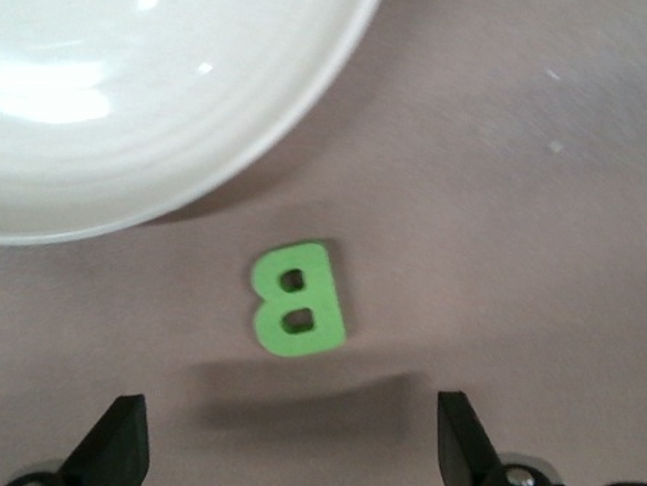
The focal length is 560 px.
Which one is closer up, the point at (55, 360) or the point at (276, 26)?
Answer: Of the point at (55, 360) and the point at (276, 26), the lower depth value goes to the point at (276, 26).
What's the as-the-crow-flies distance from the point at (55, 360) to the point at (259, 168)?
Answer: The actual distance between the point at (55, 360) and the point at (259, 168) is close to 9 cm.
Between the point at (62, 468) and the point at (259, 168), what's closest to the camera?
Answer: Depth-wise, of the point at (62, 468) and the point at (259, 168), the nearer is the point at (62, 468).
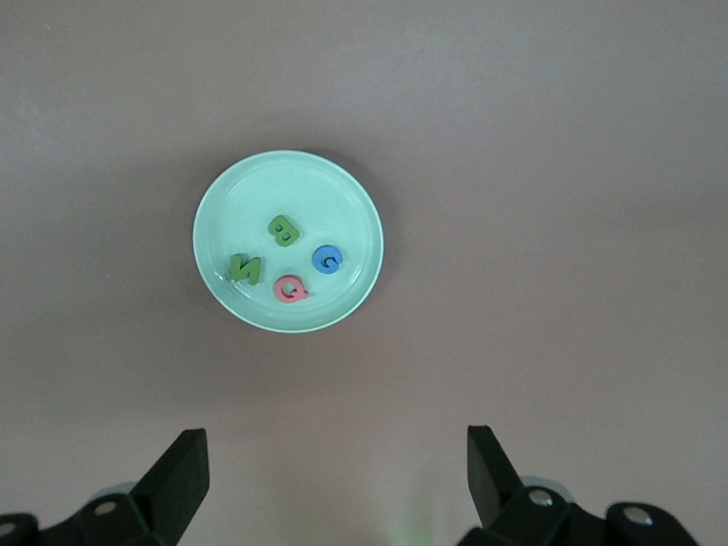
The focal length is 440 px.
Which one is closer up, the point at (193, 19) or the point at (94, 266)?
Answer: Of the point at (193, 19) and the point at (94, 266), the lower depth value goes to the point at (193, 19).
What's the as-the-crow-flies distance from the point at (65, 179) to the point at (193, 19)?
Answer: The actual distance between the point at (65, 179) and the point at (193, 19) is close to 21 cm.
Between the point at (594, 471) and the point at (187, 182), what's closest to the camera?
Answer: Depth-wise, of the point at (594, 471) and the point at (187, 182), the nearer is the point at (187, 182).
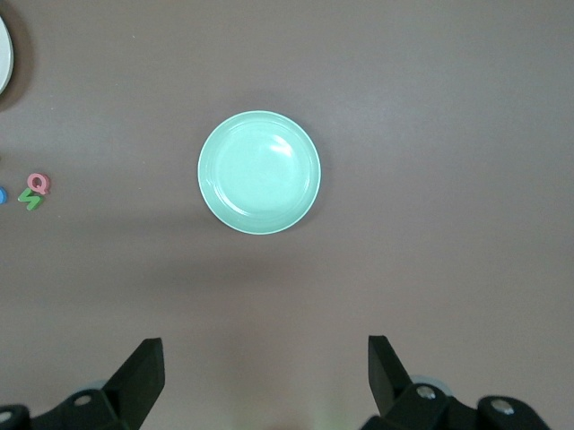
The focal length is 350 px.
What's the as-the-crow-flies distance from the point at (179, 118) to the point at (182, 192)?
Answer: The actual distance between the point at (179, 118) and the point at (182, 192) is close to 12 cm.
